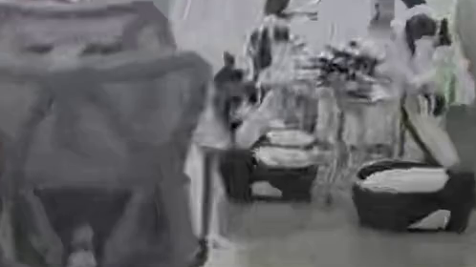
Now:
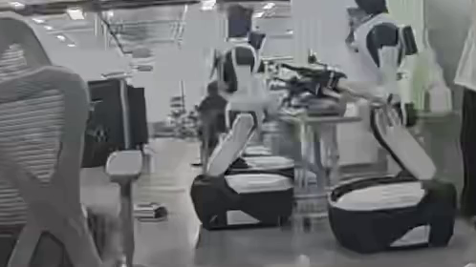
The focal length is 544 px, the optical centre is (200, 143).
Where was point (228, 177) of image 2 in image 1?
[255, 150]
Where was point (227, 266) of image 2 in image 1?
[252, 236]
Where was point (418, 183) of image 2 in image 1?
[441, 169]
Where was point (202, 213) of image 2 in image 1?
[228, 183]
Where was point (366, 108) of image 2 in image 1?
[397, 94]
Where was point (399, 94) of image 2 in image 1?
[430, 84]
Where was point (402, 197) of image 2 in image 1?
[428, 182]
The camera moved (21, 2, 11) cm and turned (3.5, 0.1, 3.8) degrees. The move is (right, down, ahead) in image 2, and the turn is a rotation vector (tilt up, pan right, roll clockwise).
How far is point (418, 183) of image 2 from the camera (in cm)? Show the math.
In image 1: (441, 169)
Lens distortion: too large to triangulate
Depth by eye ≈ 283.3 cm
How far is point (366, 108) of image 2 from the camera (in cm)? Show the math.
In image 1: (397, 94)
Lens distortion: too large to triangulate
Depth by eye ≈ 295.0 cm
